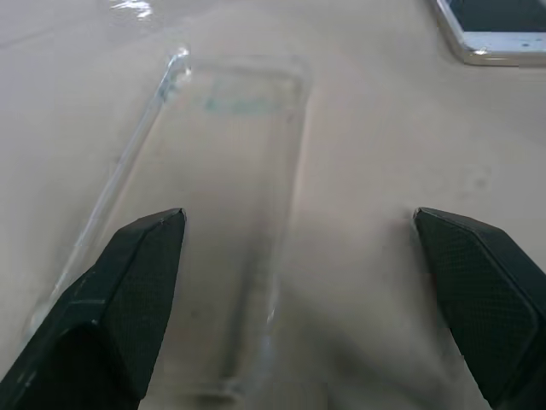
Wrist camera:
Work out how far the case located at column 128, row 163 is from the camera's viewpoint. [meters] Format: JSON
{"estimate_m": 0.121}
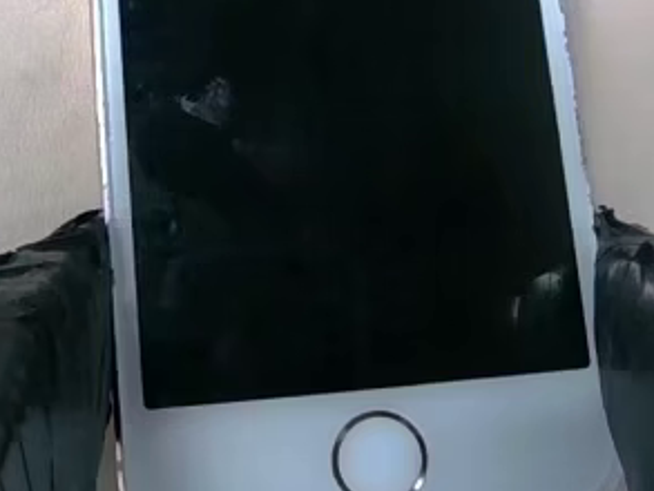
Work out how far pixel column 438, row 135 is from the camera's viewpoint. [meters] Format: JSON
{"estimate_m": 0.102}
